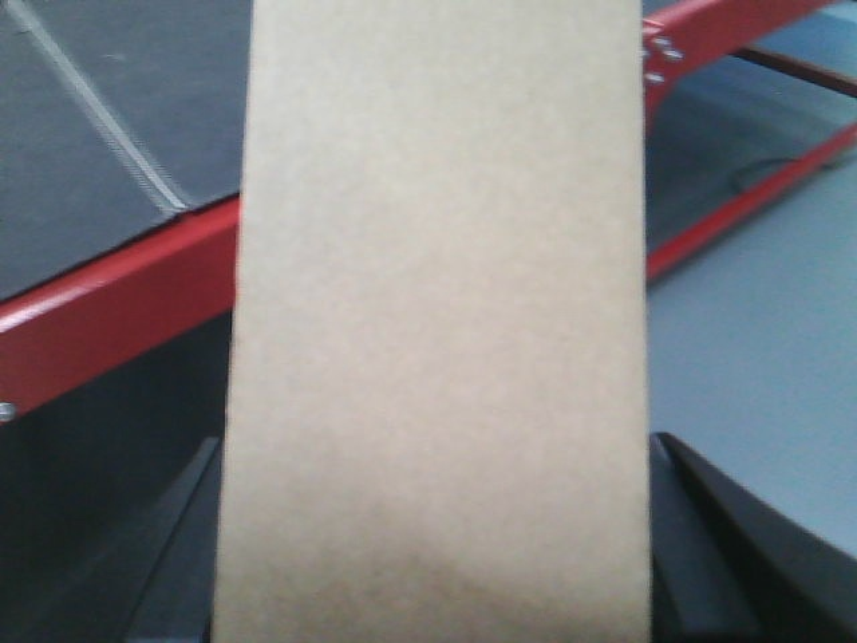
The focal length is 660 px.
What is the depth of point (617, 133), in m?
0.086
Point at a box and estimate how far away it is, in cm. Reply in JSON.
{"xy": [435, 268], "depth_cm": 8.3}
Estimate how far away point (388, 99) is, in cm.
8.6
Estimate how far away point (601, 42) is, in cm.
8.9
